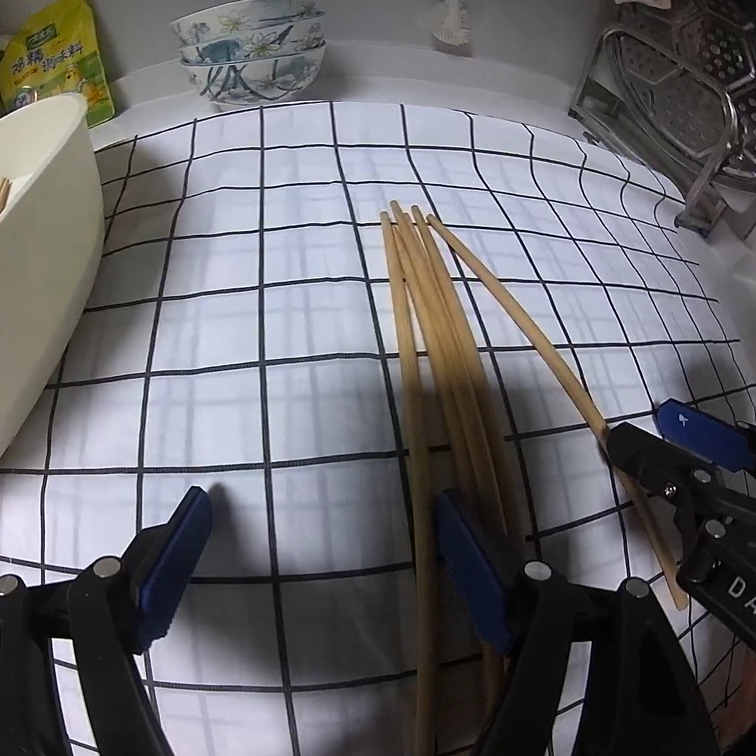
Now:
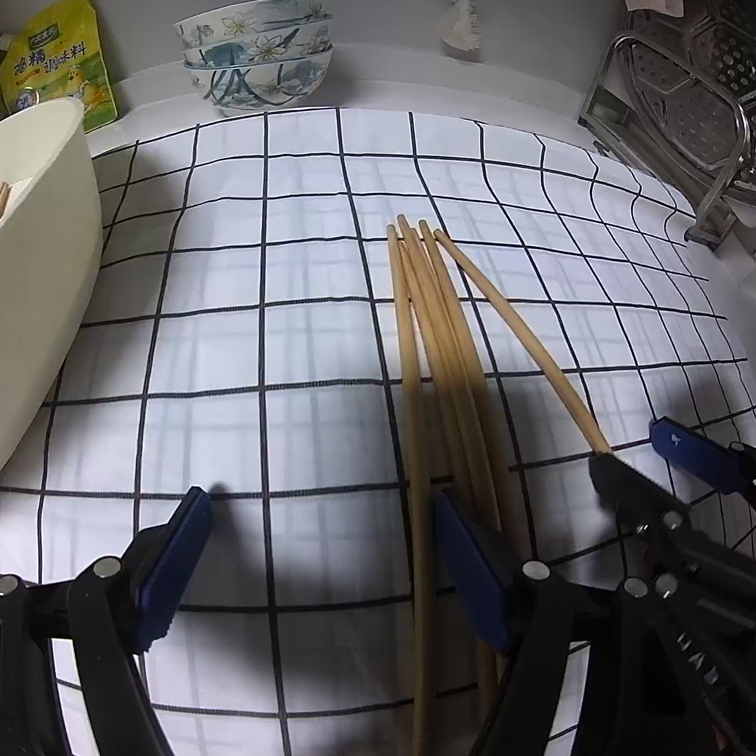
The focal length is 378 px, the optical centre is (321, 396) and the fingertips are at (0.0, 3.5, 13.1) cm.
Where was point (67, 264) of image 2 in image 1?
[72, 249]
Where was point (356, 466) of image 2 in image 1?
[354, 436]
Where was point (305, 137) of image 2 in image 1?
[300, 129]
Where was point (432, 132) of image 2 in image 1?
[423, 123]
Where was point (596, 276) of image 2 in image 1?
[585, 258]
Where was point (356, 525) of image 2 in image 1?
[356, 492]
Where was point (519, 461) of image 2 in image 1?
[514, 431]
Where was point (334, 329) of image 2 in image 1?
[331, 308]
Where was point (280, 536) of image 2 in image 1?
[281, 505]
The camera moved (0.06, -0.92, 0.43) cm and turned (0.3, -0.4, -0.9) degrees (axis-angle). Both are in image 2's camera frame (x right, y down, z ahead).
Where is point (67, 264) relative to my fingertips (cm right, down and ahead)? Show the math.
Match in image 1: (72, 249)
Lens distortion: too large to triangulate
Estimated depth ≈ 11.9 cm
Right of the camera ≈ -10.1 cm
Down from the camera ≈ -5.3 cm
From the fingertips = (right, down, depth) - fingertips = (-10.1, -5.3, 11.9) - (0.0, 3.5, 13.1) = (-10.1, -8.8, -1.2) cm
Between the fingers? no
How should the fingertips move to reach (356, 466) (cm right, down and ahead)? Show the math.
Match in image 1: (354, 436)
Lens distortion: small
Corrected for the turn = (354, 436) rotated by (-0.3, 0.4, 0.9) degrees = (356, 439)
Disparity in y = 439 - 466 = -27 px
Pixels from centre = 439 - 396 = 43 px
Depth = (focal length × move down - pixels from centre × move ahead) / disparity = (378 × (-0.92) - 43 × 0.43) / (-27) = (-347.76 - 18.49) / (-27) = -366.25 / (-27) = 13.6 cm
Right of the camera = (x - centre x) × depth / focal length = (356 - 321) × 13.6 / 378 = 1.3 cm
Down from the camera = (y - centre y) × depth / focal length = (466 - 396) × 13.6 / 378 = 2.5 cm
From the fingertips = (right, down, depth) - fingertips = (1.3, 2.5, 13.6) - (0.0, 3.5, 13.1) = (1.3, -1.0, 0.5) cm
Between the fingers? maybe
